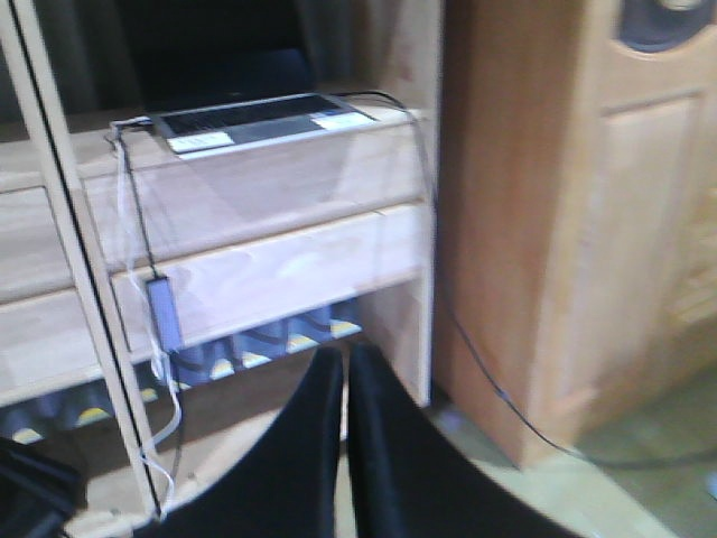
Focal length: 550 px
which nearer the surface at (x=248, y=289) or the surface at (x=688, y=467) - The surface at (x=248, y=289)
depth reading for the surface at (x=692, y=455) - 1143 mm
range to the surface at (x=384, y=141) - 849 mm
the surface at (x=671, y=160) depth (from camera) - 930 mm
camera range to the surface at (x=279, y=56) - 1011 mm
camera-to-surface at (x=397, y=205) distance - 914 mm
Euclidean distance the surface at (x=397, y=205) to the surface at (x=688, y=467) - 814 mm
